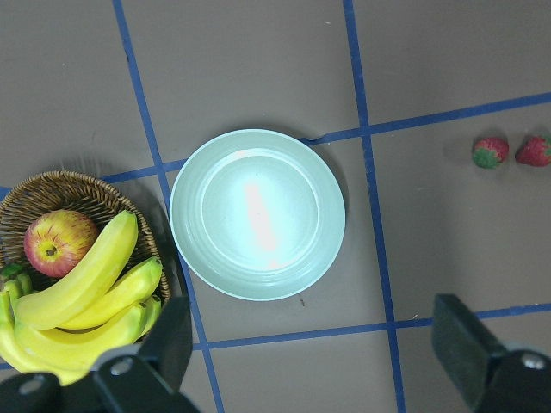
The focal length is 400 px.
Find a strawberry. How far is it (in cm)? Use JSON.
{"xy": [491, 151], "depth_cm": 39.8}
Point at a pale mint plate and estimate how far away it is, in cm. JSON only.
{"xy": [256, 208], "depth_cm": 46.1}
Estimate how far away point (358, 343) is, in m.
0.498
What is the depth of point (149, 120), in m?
0.454
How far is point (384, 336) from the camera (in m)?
0.493
